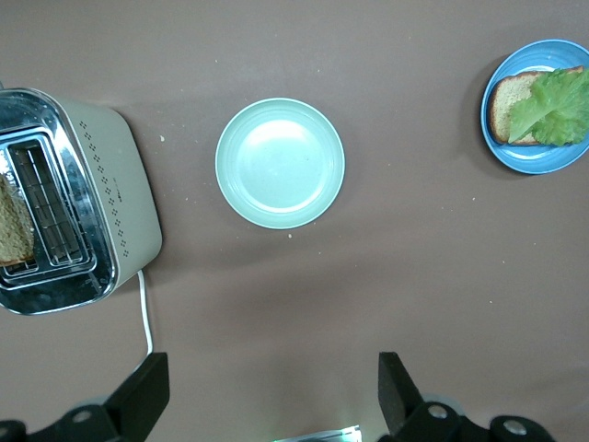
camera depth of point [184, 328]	62.2 centimetres
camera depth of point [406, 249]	60.9 centimetres
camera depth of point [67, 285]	41.2 centimetres
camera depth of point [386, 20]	53.5 centimetres
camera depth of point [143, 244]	50.2 centimetres
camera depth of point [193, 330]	62.3 centimetres
